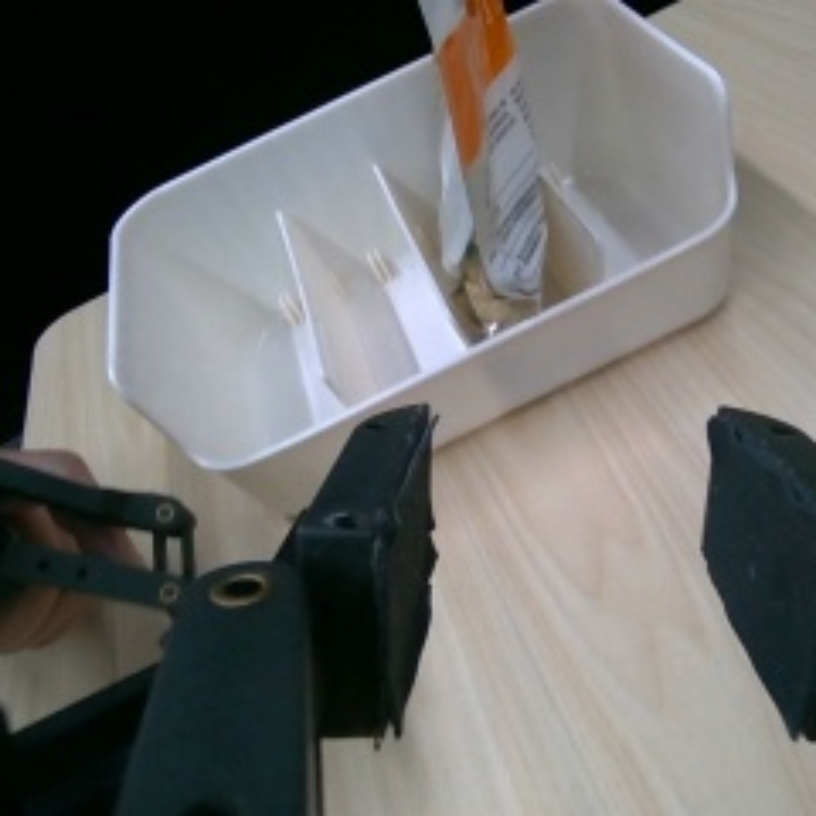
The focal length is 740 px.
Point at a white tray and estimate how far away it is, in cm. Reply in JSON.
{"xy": [280, 328], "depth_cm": 38.0}
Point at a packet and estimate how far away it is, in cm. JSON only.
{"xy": [491, 198], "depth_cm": 26.2}
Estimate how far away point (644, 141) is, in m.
0.332
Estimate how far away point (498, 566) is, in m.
0.266
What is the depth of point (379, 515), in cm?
7.4
